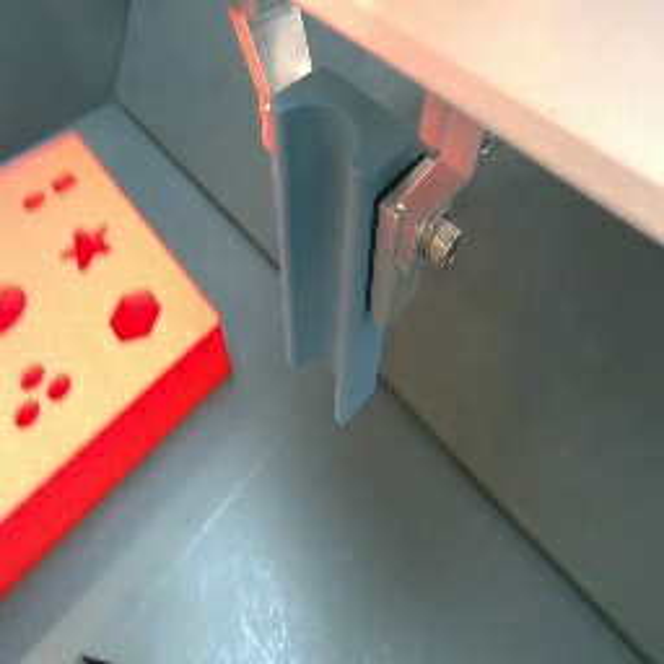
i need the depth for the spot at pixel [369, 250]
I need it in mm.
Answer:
121 mm
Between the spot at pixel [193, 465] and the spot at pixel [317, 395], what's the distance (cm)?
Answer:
9.7 cm
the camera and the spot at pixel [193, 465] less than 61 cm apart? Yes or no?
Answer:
Yes
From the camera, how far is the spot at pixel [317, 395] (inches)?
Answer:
12.2 in
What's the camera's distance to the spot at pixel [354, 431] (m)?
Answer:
0.297 m
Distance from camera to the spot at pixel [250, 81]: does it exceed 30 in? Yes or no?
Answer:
No
